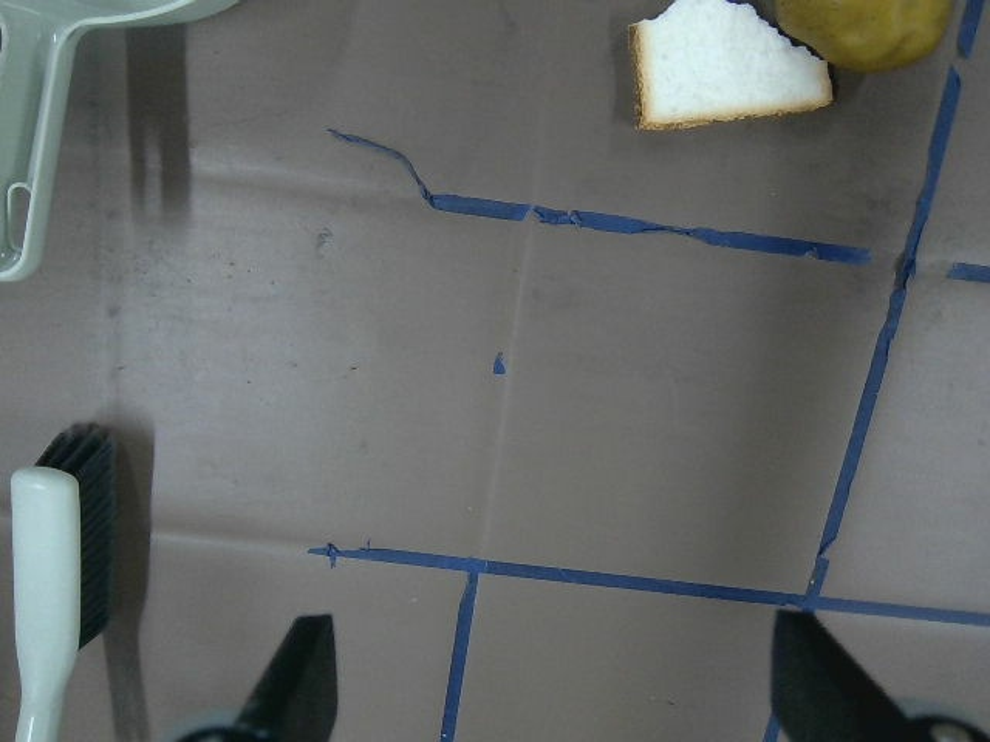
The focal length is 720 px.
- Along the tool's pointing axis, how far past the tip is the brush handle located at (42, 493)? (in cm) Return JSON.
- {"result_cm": 24.8}
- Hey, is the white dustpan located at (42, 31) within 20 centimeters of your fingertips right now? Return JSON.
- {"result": false}
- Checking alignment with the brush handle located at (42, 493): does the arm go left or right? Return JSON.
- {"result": "left"}
